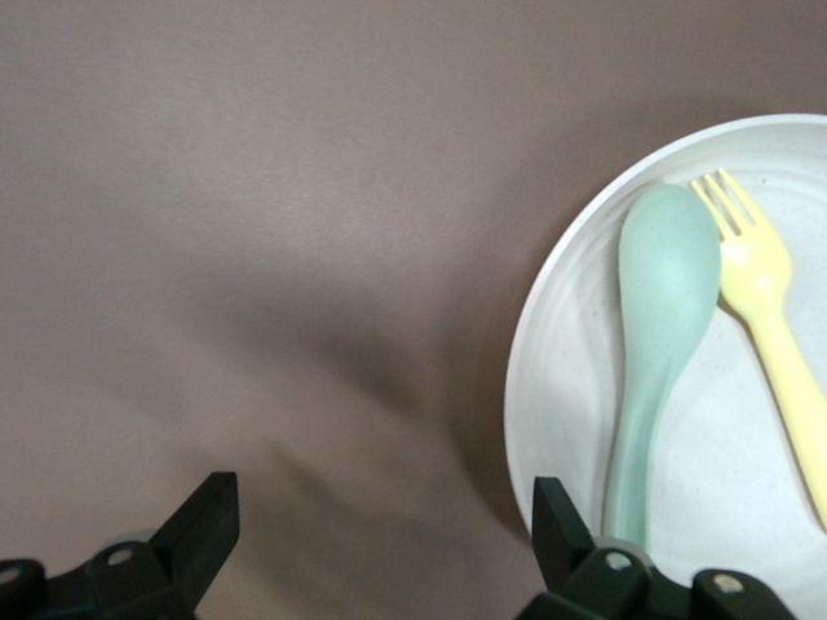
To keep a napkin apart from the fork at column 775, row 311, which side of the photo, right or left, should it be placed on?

Left

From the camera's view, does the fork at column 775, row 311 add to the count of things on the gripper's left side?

No

